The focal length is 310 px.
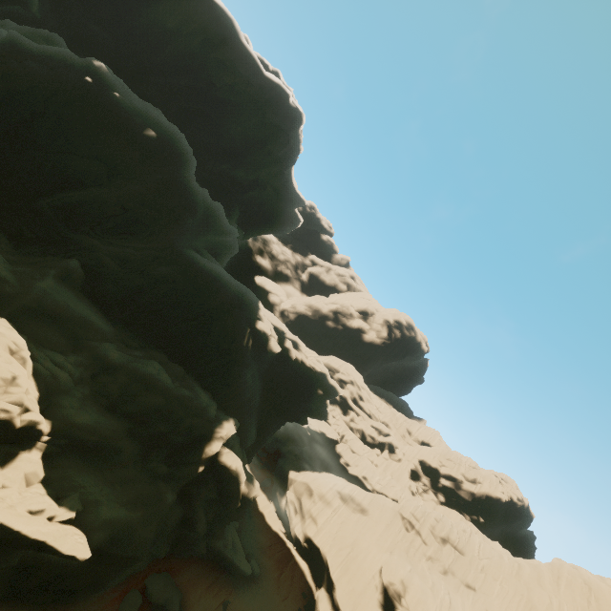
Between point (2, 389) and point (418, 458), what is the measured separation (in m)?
56.9

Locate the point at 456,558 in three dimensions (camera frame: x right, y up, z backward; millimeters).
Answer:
(16763, -28080, -33844)

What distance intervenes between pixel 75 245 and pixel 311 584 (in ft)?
130

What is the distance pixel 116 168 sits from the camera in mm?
23109

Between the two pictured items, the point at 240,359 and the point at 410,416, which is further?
the point at 410,416

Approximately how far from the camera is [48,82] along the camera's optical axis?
1844 centimetres

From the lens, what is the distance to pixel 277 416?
36125 millimetres

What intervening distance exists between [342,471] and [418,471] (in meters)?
13.5

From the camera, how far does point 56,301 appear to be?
18.2 meters

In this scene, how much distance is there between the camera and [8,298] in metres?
15.5

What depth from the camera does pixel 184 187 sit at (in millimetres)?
25703

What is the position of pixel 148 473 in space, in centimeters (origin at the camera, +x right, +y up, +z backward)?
(-920, -982, -1791)

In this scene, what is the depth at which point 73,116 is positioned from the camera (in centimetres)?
1923

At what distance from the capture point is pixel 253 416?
31.6 meters

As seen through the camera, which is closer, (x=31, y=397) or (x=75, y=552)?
(x=75, y=552)

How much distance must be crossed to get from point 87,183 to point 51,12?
2447cm

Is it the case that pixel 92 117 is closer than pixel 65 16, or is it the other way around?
pixel 92 117

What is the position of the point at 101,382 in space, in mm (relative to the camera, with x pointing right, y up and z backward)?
(-12009, -4528, -18000)

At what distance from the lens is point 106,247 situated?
82.6 feet

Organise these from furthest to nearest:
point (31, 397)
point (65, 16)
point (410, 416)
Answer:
point (410, 416) → point (65, 16) → point (31, 397)

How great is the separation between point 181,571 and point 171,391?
14.4 meters

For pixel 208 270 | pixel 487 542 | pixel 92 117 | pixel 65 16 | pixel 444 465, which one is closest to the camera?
pixel 92 117

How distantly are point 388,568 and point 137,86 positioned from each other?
5783cm
